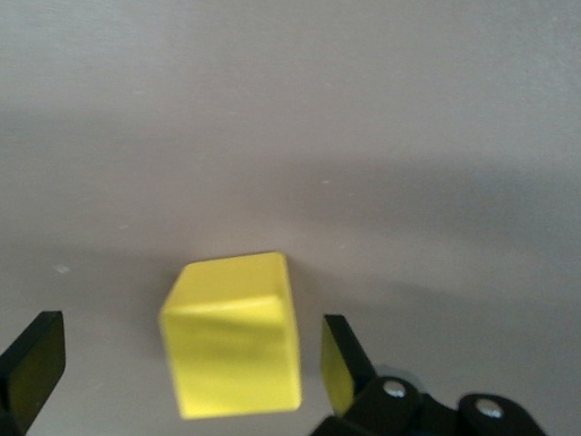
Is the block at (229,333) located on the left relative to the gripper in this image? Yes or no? no
